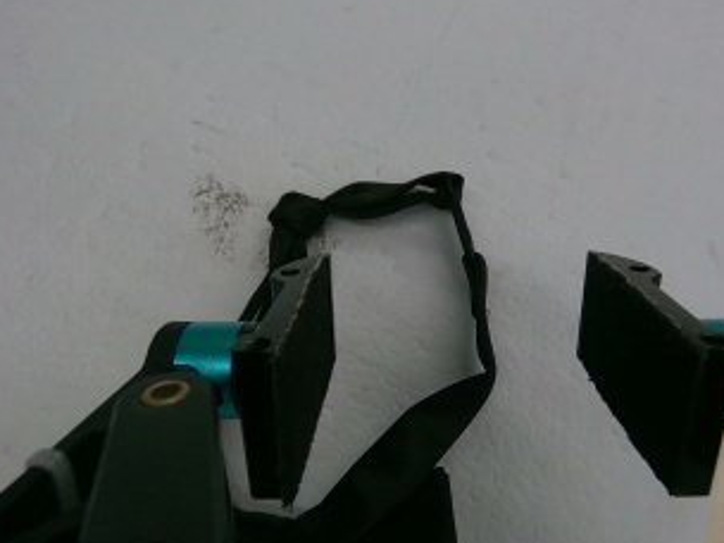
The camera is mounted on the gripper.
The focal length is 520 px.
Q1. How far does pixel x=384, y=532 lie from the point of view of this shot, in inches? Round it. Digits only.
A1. 5

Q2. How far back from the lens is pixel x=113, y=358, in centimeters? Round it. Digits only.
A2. 15

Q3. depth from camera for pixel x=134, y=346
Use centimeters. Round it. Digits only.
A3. 15

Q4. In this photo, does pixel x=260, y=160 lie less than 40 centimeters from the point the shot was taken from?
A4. yes

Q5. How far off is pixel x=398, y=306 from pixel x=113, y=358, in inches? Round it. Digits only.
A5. 3

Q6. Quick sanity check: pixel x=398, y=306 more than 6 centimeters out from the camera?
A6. yes

